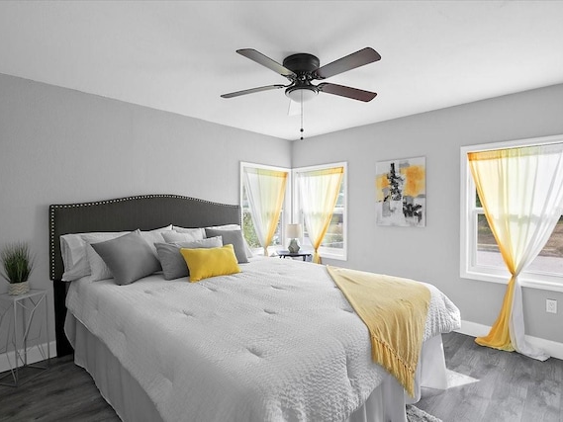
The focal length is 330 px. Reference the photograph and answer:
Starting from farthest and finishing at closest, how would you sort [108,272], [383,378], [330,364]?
[108,272] > [383,378] > [330,364]

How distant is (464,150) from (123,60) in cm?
341

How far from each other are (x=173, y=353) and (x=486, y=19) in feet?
8.47

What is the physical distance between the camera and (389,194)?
423 cm

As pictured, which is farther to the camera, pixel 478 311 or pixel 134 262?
pixel 478 311

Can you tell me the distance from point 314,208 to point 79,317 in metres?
3.47

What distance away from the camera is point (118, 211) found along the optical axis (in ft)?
11.1

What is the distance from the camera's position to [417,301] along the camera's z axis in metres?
2.20

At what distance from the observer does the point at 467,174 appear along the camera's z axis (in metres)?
3.58

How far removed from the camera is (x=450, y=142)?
3681 millimetres

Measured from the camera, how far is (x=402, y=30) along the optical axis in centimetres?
213

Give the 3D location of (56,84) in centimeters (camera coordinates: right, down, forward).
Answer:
(-205, -115, 304)

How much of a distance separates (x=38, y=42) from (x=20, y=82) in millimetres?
791

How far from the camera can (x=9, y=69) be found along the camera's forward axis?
8.90 ft

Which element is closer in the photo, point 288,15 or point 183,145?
point 288,15

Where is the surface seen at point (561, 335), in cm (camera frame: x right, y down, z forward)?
(257, 114, 298)

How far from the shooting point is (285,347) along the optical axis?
4.83 ft

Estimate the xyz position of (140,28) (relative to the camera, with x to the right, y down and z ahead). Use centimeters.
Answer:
(-90, -117, 212)

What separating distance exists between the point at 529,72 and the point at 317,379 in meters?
3.03

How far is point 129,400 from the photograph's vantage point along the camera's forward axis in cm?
198

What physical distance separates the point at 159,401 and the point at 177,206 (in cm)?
263

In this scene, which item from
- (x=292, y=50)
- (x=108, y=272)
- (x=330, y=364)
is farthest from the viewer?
(x=108, y=272)
